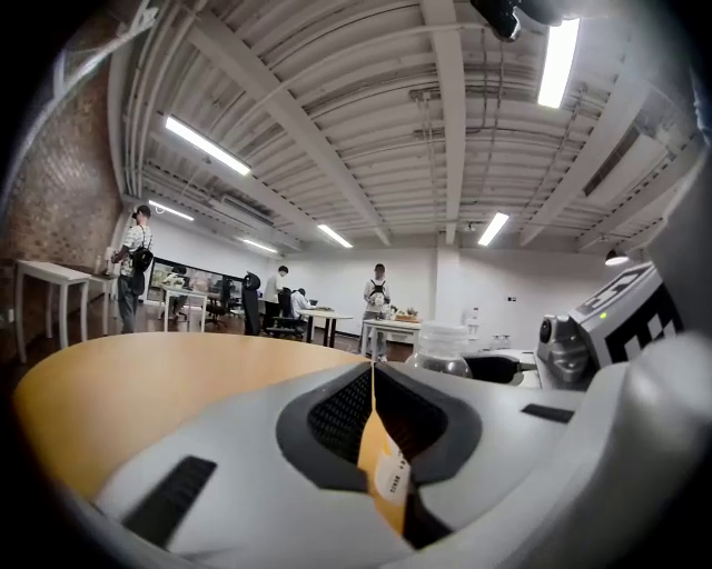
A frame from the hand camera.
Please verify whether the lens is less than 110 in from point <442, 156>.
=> yes
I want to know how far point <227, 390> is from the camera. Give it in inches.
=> roughly 10.3 in
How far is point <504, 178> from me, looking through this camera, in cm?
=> roughly 190.5 cm
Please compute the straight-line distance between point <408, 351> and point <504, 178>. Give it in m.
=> roughly 3.811 m
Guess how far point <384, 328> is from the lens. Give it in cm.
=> roughly 221.3 cm
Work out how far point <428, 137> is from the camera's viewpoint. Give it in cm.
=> roughly 160.5 cm
